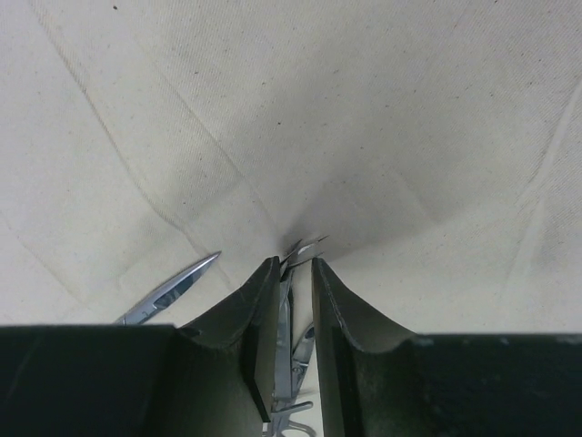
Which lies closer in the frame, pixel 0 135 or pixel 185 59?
pixel 185 59

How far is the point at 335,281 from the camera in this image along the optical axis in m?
0.12

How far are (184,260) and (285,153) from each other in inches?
2.88

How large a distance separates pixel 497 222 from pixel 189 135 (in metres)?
0.12

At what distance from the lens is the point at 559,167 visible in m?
0.12

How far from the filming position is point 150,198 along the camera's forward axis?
148mm

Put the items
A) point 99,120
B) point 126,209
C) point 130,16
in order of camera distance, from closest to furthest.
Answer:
1. point 130,16
2. point 99,120
3. point 126,209

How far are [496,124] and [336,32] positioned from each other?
59mm

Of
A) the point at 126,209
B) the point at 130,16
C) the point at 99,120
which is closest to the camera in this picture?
the point at 130,16

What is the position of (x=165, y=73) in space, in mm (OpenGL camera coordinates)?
(-44, 51, -119)

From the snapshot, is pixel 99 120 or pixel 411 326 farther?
pixel 411 326

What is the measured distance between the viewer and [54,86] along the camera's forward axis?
0.13 metres

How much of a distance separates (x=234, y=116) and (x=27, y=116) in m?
0.08

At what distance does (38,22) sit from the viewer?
11.5cm

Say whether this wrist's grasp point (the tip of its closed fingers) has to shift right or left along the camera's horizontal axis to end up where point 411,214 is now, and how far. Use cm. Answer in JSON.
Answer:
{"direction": "right", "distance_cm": 4.5}

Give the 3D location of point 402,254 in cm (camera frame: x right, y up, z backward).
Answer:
(4.3, -1.2, -14.7)

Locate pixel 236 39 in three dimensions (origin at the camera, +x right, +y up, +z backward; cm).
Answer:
(-1.9, 5.8, -11.1)

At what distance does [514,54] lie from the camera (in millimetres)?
103

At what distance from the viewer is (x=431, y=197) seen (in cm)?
13.1

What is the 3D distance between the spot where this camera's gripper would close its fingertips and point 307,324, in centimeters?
4.3

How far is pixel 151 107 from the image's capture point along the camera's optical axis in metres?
0.13

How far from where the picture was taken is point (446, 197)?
131 millimetres

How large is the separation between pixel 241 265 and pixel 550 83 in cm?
13.1

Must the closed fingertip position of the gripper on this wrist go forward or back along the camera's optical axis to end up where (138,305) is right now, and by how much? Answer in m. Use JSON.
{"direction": "forward", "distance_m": 0.037}

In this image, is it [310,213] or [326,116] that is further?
[310,213]

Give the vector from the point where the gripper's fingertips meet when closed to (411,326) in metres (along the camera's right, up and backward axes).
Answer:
(0.055, -0.031, -0.020)

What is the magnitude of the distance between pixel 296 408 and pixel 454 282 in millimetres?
130
